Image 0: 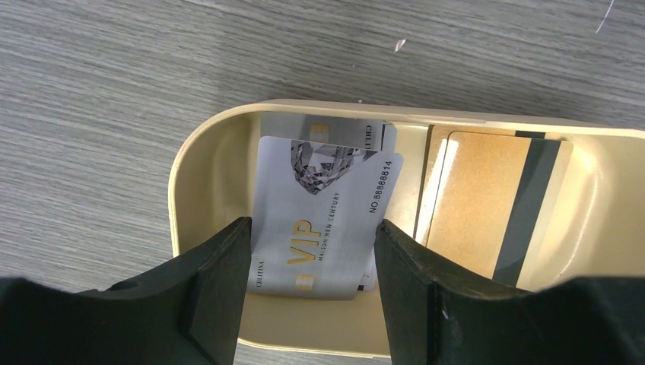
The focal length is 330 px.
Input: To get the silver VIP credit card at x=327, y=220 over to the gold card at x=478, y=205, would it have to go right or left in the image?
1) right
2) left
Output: 1) right
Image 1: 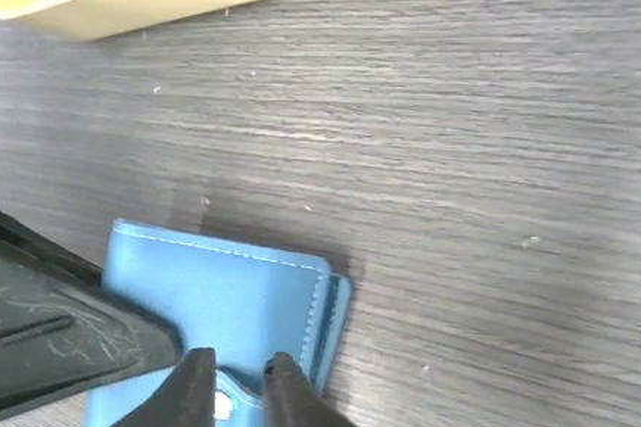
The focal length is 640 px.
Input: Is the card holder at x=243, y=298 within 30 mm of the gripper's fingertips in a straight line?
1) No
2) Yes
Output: 1) No
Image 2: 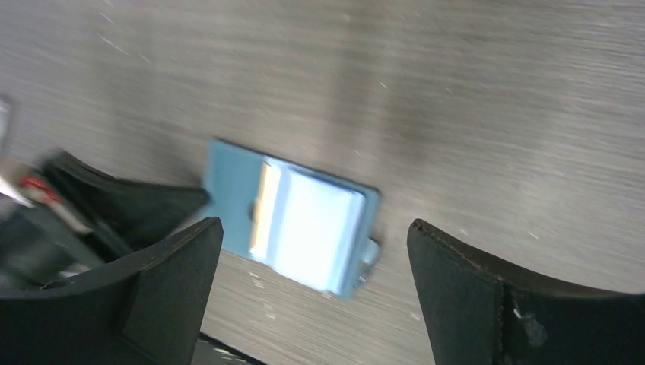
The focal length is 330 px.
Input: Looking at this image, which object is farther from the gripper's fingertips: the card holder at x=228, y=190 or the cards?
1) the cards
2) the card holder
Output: 2) the card holder
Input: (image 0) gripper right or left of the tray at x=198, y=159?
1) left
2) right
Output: 2) right
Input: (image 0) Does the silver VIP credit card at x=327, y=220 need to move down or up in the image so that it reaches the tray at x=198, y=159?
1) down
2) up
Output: 2) up
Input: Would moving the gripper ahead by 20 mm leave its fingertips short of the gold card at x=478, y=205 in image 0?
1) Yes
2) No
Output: 2) No
